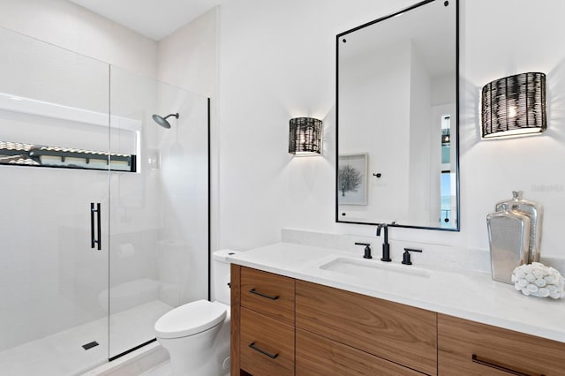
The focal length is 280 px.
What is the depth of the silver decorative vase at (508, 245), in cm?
109.2
